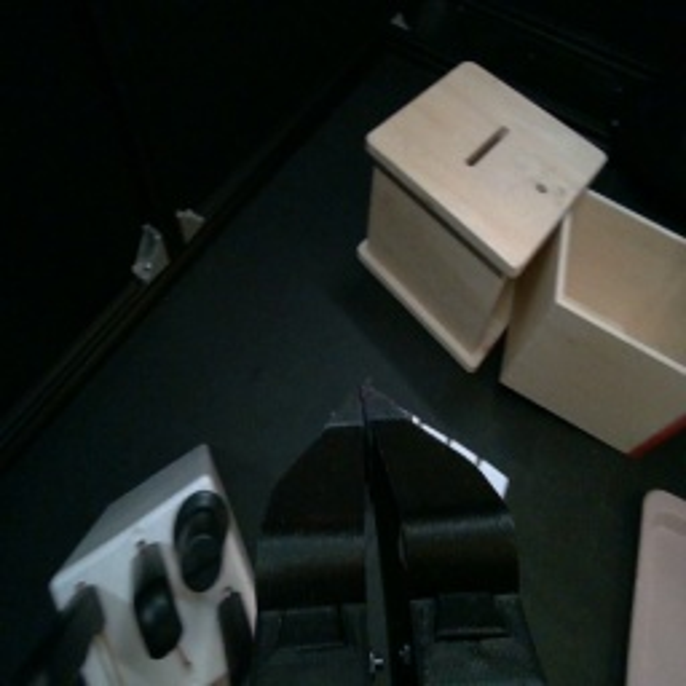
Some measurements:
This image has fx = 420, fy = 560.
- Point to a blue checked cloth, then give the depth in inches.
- I don't see the blue checked cloth anywhere in the frame.
- Does the point at <255, 357> appear closer to the camera than the pale tan block @ <478, 204> in this picture? Reply YES or NO.
- NO.
